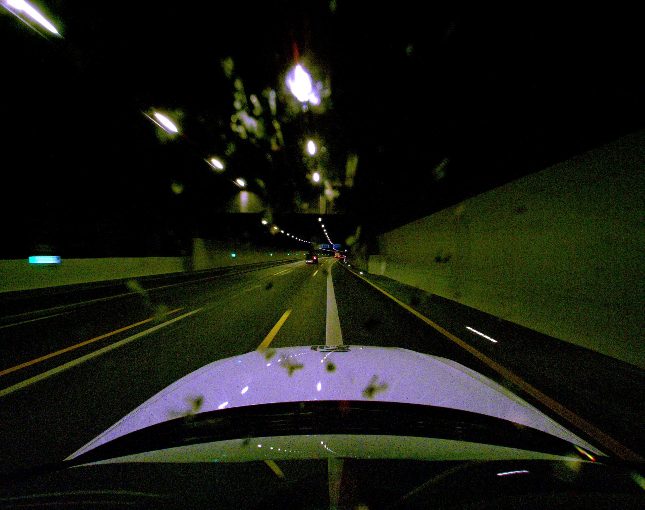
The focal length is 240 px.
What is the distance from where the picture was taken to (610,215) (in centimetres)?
351

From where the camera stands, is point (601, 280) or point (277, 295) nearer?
point (601, 280)

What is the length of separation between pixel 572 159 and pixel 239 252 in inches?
1291

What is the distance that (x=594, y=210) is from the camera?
3.70 m

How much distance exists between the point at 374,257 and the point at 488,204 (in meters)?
13.0

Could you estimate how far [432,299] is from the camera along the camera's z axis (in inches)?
299

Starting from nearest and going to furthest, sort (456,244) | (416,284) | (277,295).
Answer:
1. (456,244)
2. (277,295)
3. (416,284)

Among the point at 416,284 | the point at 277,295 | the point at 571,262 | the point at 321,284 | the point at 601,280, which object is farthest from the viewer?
the point at 321,284

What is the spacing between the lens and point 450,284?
26.1 ft

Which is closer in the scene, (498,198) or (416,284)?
(498,198)

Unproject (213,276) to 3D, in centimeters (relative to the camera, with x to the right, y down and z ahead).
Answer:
(-717, 143, 1518)

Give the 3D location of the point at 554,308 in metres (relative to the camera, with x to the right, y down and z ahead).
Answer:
(4.06, 0.97, 4.31)

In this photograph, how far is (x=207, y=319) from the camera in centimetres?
579

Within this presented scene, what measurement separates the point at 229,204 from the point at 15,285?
13.5 m

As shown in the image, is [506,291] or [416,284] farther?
[416,284]

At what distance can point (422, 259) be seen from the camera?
34.8ft

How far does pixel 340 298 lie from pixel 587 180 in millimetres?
6506

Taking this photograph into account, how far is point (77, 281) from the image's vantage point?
12.0 meters

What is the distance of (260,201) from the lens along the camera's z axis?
69.8ft

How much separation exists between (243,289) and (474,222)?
30.5 feet

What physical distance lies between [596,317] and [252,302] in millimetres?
7694

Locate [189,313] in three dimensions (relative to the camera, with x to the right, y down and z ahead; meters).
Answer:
(-3.65, 1.57, 6.40)

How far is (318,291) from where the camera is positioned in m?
9.97
